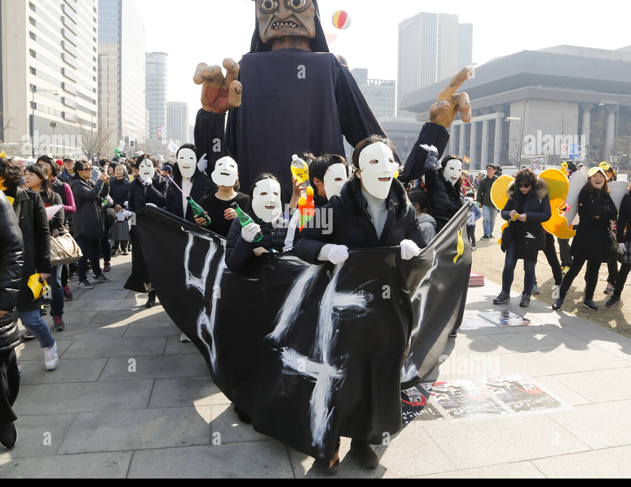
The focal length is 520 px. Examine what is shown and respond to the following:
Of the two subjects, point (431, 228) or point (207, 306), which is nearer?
point (207, 306)

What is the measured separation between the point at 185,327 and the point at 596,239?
5109mm

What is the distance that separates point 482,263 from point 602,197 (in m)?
3.82

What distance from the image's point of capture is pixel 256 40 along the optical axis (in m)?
5.09

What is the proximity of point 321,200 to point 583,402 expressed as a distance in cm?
254

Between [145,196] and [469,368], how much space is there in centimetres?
477

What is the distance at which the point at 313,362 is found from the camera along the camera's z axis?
299cm

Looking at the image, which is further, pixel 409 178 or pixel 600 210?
pixel 600 210

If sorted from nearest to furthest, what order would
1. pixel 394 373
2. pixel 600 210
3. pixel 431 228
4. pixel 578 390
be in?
pixel 394 373
pixel 578 390
pixel 431 228
pixel 600 210

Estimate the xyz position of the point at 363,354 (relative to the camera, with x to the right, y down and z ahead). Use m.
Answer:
(0.27, 0.63, 2.94)

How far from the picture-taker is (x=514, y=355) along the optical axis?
5.05m

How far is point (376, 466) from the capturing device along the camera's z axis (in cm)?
307

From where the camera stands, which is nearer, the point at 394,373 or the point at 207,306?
the point at 394,373

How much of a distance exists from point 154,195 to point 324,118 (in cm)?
330

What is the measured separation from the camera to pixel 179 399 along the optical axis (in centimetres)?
403

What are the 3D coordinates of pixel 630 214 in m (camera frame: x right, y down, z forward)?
(3.92, -0.36, 6.58)

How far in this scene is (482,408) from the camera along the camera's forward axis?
3846 millimetres

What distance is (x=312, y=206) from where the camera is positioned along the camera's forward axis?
3.16 metres

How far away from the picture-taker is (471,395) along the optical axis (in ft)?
13.4

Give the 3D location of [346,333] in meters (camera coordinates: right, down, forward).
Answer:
(0.17, 0.51, 2.93)

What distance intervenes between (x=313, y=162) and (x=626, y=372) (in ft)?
11.1

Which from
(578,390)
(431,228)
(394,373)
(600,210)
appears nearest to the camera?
(394,373)

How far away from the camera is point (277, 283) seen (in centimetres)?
328
